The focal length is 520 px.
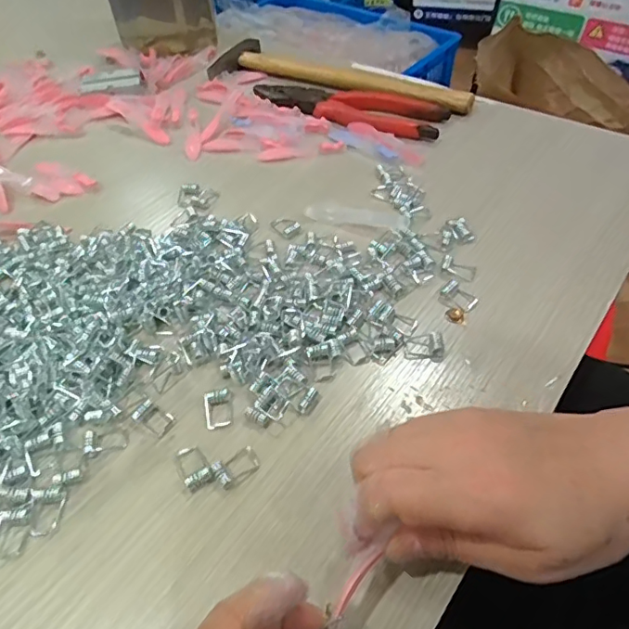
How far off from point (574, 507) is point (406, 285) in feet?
0.591

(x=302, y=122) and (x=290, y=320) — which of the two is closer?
(x=290, y=320)

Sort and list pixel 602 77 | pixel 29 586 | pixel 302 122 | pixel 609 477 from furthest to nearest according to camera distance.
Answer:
pixel 602 77
pixel 302 122
pixel 29 586
pixel 609 477

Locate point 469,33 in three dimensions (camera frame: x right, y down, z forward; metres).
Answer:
(0.594, -1.073, 2.000)

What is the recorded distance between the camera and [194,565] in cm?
24.5

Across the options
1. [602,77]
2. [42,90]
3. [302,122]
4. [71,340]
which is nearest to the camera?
[71,340]

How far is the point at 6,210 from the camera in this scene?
1.423ft

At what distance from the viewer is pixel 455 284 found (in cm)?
34.0

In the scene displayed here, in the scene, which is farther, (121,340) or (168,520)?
(121,340)

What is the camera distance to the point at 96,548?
253 millimetres

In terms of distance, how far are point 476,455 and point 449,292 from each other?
0.490 feet

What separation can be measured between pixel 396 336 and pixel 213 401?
115mm

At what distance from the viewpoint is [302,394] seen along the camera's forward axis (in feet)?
0.983

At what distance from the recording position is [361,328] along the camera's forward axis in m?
0.323

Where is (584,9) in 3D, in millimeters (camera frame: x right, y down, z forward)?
(792, -895, 1538)

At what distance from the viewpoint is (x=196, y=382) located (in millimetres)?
311

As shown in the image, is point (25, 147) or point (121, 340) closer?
point (121, 340)

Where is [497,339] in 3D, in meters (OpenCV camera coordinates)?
(0.111, 0.015, 0.316)

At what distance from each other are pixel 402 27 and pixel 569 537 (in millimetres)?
1567

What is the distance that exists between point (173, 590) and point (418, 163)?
0.353 m

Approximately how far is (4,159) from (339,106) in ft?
1.057

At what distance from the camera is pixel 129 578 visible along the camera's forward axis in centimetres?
24.3

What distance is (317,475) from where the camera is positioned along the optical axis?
0.880ft
